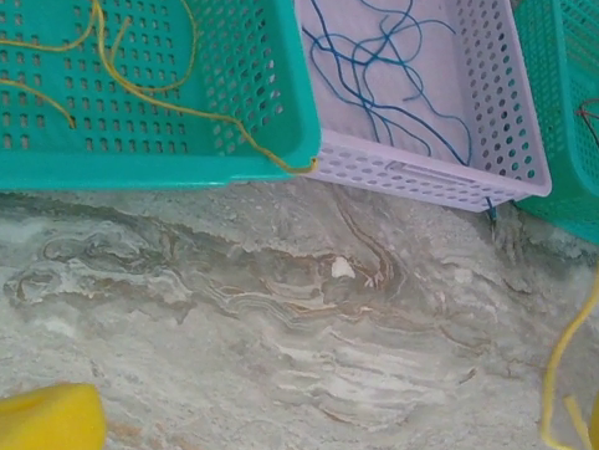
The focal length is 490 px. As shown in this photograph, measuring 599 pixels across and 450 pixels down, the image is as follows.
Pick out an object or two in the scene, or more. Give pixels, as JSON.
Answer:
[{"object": "hanging yellow cable", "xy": [592, 302]}]

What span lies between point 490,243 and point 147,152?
13.11 inches

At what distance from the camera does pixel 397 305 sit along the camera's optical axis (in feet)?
1.32

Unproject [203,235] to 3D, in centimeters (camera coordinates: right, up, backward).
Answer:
(-6.7, -0.7, -34.9)

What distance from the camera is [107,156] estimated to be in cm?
23.4

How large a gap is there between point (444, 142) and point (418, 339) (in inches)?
8.29

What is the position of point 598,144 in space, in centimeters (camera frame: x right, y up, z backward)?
(40.2, 10.8, -62.3)

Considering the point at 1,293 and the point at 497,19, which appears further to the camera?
the point at 497,19

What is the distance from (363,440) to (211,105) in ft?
0.89

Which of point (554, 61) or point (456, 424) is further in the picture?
point (554, 61)

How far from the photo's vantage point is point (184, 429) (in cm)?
30.2

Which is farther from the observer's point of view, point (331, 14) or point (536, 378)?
point (331, 14)

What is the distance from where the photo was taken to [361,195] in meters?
0.43

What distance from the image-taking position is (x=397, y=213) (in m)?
0.44

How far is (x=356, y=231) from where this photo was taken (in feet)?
1.35

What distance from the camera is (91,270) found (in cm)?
31.0

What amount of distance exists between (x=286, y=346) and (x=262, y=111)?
0.16 m

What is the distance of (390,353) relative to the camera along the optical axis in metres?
0.39
